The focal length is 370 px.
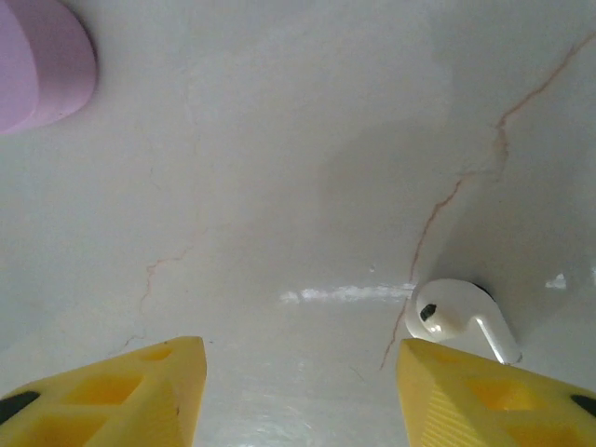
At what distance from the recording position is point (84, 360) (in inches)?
8.81

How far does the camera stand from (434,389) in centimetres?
7.0

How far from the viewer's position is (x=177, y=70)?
113 mm

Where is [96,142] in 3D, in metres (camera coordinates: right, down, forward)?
(-0.077, -0.031, 0.141)

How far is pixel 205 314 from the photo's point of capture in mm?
154

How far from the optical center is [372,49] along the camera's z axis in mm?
88

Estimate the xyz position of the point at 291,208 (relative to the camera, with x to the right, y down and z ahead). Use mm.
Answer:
(-1, -4, 115)

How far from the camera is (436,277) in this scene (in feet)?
0.341

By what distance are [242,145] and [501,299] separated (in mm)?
86

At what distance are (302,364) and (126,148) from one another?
10.6cm

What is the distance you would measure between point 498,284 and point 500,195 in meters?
0.025

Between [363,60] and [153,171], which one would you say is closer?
[363,60]

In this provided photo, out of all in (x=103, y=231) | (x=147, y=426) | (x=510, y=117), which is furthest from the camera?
(x=103, y=231)

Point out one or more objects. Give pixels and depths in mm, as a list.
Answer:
- pink case (37, 65): 104 mm

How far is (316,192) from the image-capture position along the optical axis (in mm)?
109

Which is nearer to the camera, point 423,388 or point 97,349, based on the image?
point 423,388

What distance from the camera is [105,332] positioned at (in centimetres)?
19.7

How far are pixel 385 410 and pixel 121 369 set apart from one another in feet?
0.325
